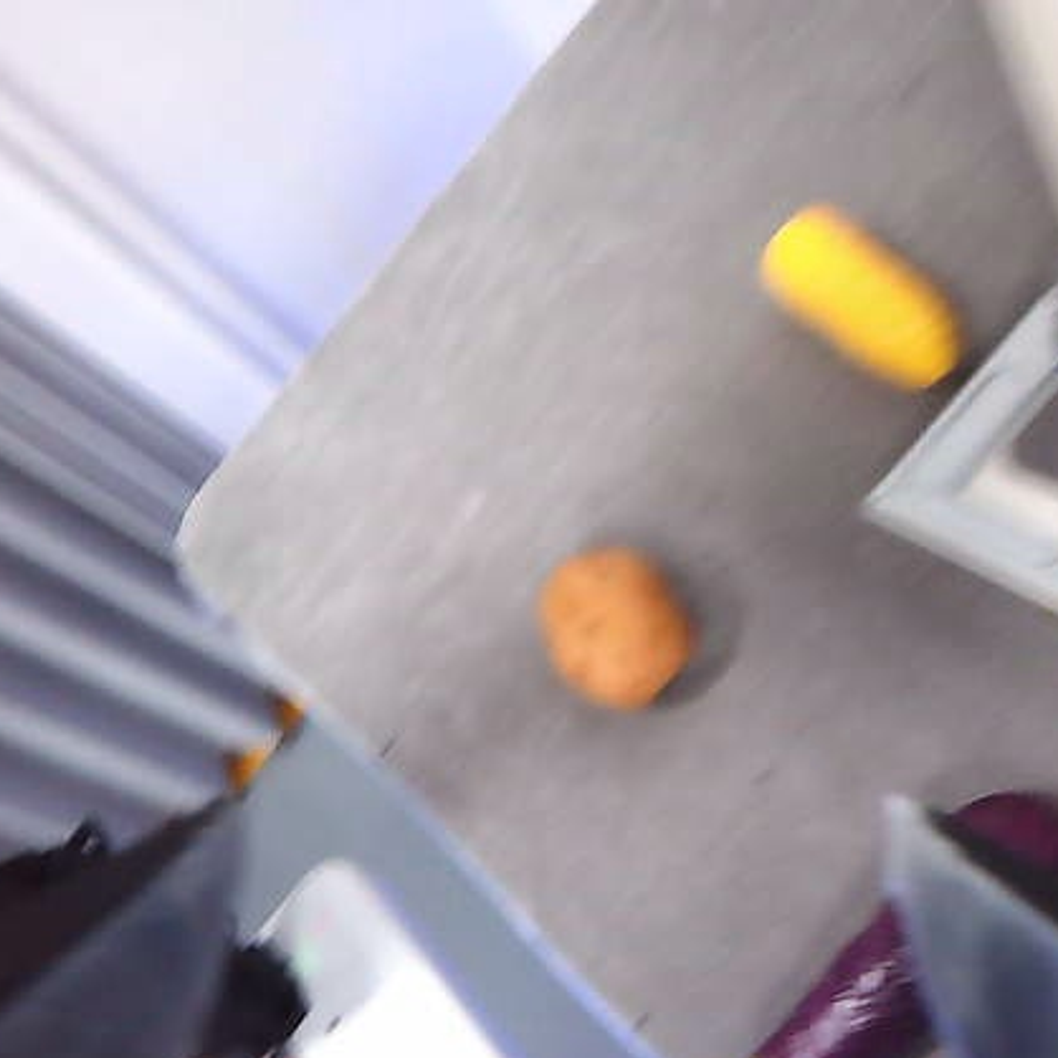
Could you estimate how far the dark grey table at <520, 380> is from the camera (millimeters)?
705 mm.
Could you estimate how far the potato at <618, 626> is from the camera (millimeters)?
513 mm.
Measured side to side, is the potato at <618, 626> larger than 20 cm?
Nope.
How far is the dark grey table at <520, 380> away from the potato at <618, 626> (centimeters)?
Somewhere around 25 cm.
